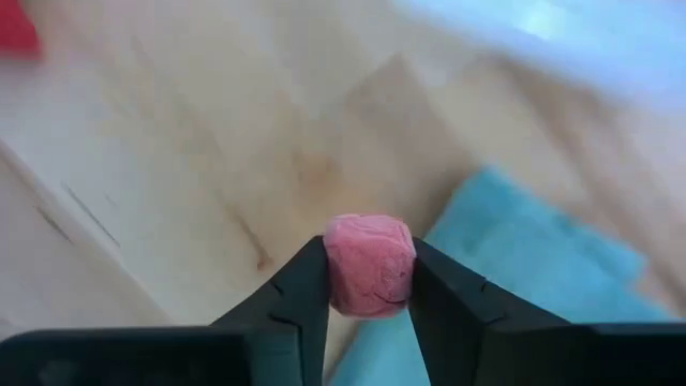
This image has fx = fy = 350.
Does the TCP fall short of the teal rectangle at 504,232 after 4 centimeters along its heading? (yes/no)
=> no
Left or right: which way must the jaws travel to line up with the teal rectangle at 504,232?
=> right
